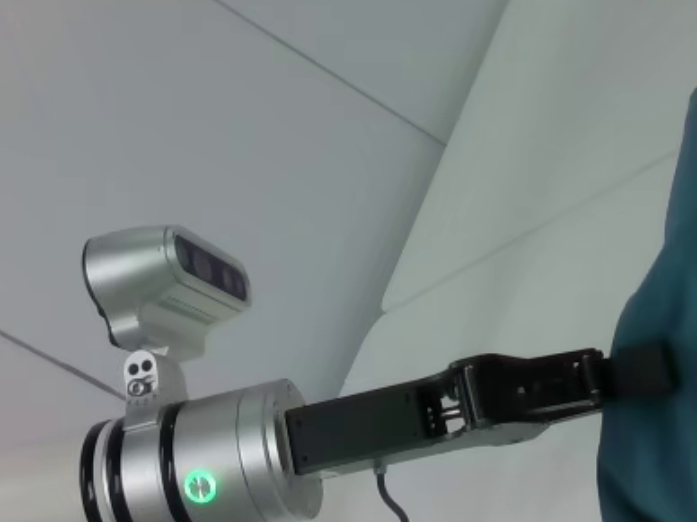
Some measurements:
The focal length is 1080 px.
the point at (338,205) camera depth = 43.7in
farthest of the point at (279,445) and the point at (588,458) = the point at (588,458)
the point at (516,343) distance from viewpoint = 27.9in
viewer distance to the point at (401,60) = 45.6in
